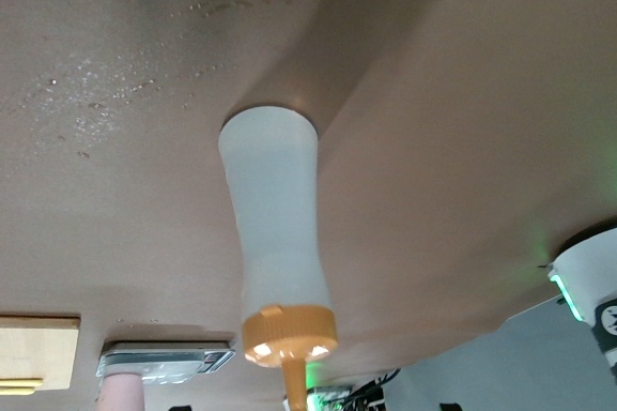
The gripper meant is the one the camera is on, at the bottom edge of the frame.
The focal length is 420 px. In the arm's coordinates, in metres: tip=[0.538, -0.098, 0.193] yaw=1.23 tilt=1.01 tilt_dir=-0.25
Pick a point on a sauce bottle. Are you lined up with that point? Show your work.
Sauce bottle: pixel (273, 257)
Spot straight below the gripper: (278, 65)
Offset right in the image ≈ -0.017 m
Offset up in the image ≈ -0.037 m
Image right, in the arm's axes = (cos(yaw), sin(yaw)) = (cos(1.23), sin(1.23)) = (0.334, 0.942)
Image up, in the arm's axes = (-sin(yaw), cos(yaw)) = (-0.942, 0.334)
Move = offset right × image right + offset up × image up = -0.017 × (0.334, 0.942) + (-0.037) × (-0.942, 0.334) = (0.029, -0.028) m
Goal = tip + move = (0.538, -0.098) + (0.029, -0.028) = (0.567, -0.126) m
Distance to move = √(0.029² + (-0.028)²) = 0.040 m
Lined up (within 0.02 m)? 0.040 ≥ 0.02, so no
